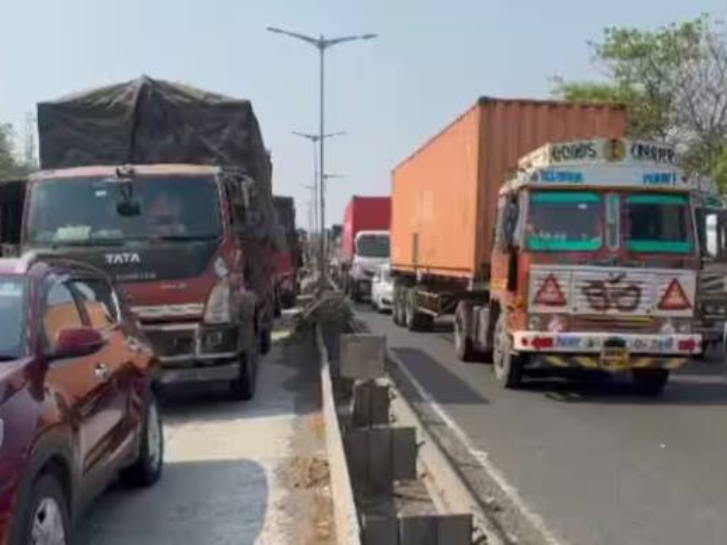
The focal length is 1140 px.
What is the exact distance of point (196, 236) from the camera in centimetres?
1146

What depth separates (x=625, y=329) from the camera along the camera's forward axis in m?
12.9

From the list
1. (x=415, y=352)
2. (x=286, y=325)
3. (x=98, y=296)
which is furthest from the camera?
(x=286, y=325)

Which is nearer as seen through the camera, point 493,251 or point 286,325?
point 493,251

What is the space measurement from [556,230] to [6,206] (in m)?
6.15

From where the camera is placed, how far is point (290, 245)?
2824cm

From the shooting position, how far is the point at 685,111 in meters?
39.3

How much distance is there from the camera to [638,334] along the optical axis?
12.9 m

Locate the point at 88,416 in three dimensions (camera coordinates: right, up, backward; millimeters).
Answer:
(-1465, -770, -6089)

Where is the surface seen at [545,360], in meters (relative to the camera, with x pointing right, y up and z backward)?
(2.09, -1.01, -13.05)

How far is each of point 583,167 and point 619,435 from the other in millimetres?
3707

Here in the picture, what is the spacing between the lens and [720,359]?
1834 centimetres

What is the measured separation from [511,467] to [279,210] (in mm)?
18713

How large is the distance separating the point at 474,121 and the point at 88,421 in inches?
428

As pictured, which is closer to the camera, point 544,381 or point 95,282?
point 95,282

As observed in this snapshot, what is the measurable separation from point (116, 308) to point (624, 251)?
22.6ft

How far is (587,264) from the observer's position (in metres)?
12.8

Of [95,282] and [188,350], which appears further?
[188,350]

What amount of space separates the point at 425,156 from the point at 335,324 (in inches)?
196

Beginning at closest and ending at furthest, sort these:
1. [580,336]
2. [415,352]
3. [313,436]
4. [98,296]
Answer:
1. [98,296]
2. [313,436]
3. [580,336]
4. [415,352]

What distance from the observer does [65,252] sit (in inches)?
443

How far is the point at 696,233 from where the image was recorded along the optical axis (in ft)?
43.2

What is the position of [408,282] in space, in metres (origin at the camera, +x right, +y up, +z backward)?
(0.98, -0.21, -24.93)
